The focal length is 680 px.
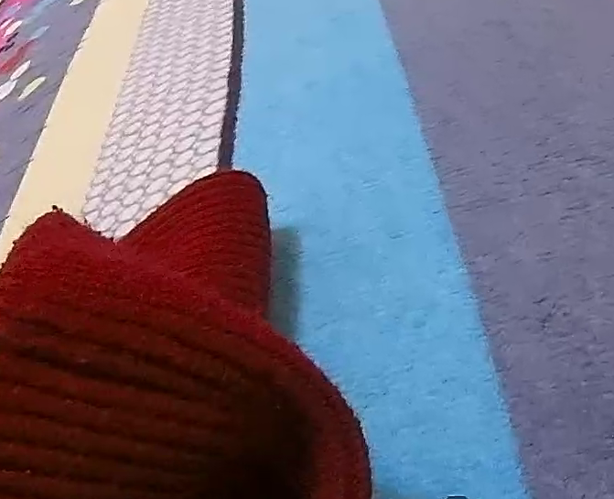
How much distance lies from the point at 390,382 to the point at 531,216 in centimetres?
8.1

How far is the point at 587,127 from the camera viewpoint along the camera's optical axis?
261mm

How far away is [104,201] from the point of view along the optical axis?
1.348ft

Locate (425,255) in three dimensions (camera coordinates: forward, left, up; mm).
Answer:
(254, -44, -2)

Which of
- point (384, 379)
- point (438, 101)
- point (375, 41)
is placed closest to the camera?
point (384, 379)

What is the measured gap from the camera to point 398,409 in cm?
21.5

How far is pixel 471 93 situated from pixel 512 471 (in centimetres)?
18.7

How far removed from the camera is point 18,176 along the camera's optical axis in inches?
20.52

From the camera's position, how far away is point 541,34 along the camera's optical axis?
1.054 ft

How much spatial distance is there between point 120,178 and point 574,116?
0.272 meters

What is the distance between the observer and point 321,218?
29.7 centimetres

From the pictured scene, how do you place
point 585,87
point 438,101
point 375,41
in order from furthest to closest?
point 375,41 → point 438,101 → point 585,87

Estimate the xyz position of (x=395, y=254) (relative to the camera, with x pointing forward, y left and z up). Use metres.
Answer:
(0.262, -0.034, -0.002)

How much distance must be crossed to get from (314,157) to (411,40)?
9.7 centimetres

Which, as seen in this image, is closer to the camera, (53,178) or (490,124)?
(490,124)

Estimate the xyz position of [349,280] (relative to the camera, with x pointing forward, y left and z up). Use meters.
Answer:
(0.264, -0.016, -0.012)

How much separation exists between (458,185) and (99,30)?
0.532m

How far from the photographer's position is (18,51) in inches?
32.06

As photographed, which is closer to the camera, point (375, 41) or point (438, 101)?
point (438, 101)

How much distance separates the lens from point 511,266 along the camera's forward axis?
23.2 centimetres

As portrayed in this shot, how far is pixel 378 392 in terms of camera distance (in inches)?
8.81

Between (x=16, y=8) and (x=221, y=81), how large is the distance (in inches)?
31.63

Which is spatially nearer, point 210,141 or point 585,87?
point 585,87
